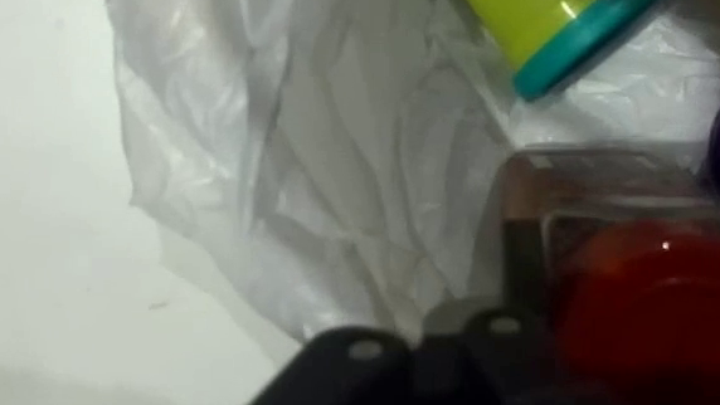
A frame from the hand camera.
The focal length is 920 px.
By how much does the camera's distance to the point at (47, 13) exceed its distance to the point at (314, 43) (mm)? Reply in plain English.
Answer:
Around 101 millimetres deeper.
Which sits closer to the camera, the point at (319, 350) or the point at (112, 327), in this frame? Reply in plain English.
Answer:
I'd say the point at (319, 350).
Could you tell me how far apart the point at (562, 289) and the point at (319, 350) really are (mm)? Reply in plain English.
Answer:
Just about 46 millimetres.
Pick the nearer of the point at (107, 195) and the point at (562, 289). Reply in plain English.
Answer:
Pretty sure it's the point at (562, 289).
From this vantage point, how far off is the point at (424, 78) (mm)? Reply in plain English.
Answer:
It's roughly 240 millimetres from the lens.
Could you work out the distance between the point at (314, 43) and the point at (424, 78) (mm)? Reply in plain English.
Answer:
About 75 millimetres, straight-line.
